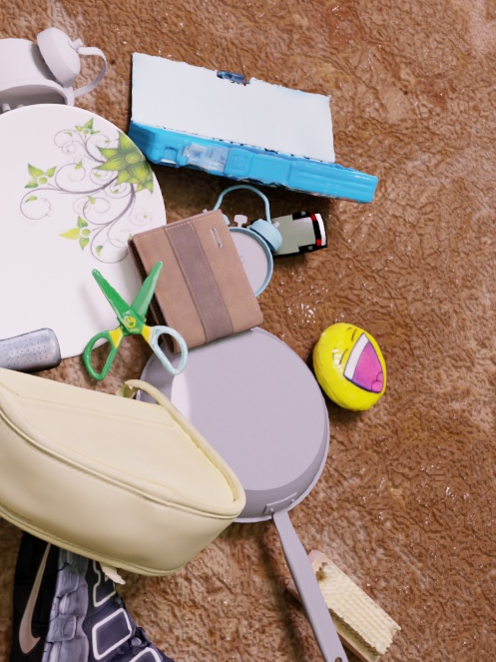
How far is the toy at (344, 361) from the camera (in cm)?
93.9
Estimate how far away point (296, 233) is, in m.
0.926
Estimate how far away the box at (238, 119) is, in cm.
94.5
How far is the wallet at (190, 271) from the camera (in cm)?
86.1
